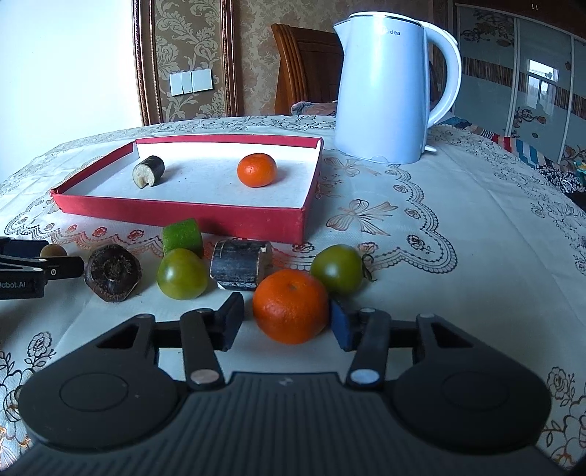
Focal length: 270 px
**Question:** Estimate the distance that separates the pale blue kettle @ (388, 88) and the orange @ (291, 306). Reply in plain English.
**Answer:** The distance of the pale blue kettle @ (388, 88) from the orange @ (291, 306) is about 35.3 cm.

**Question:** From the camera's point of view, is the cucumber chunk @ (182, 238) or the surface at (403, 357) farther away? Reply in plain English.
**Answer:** Of the surface at (403, 357) and the cucumber chunk @ (182, 238), the more remote from the camera is the cucumber chunk @ (182, 238).

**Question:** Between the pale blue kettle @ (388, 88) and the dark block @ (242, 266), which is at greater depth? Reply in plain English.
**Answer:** Of the pale blue kettle @ (388, 88) and the dark block @ (242, 266), the one with the larger depth is the pale blue kettle.

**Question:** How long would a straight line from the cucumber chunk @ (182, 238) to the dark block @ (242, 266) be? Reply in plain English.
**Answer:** Measured in 3D, the distance from the cucumber chunk @ (182, 238) to the dark block @ (242, 266) is 5.5 cm.

